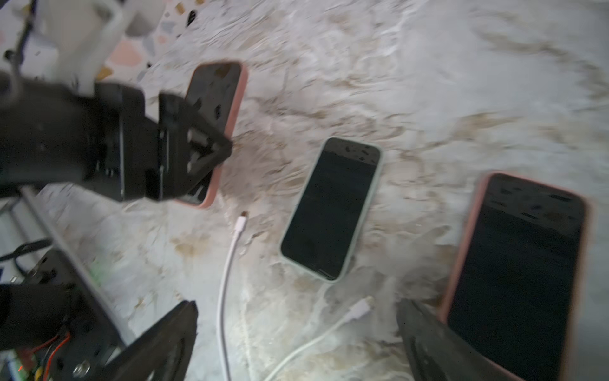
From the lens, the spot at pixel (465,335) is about 6.5in away.
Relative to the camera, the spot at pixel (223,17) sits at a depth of 18.7in.
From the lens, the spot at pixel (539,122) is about 8.7in away.
